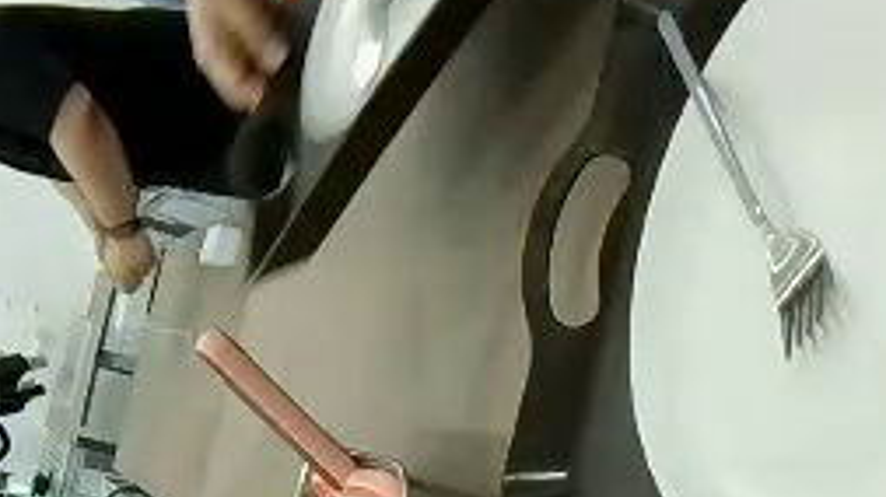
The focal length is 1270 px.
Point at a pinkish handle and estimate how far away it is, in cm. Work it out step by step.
Location: (218, 344)
Edge pixels: (202, 333), (348, 479)
Span in pixels = √((348 − 202)² + (479 − 333)²) = 206 px
Actual span ≈ 11.0 cm
Depth = focal length × actual span / span in pixels = 1270 × 11.0 / 206 = 67.8 cm
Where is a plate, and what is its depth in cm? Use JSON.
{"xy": [810, 467], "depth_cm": 41.8}
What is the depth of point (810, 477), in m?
0.416
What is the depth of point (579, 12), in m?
0.711
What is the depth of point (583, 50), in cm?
69.2
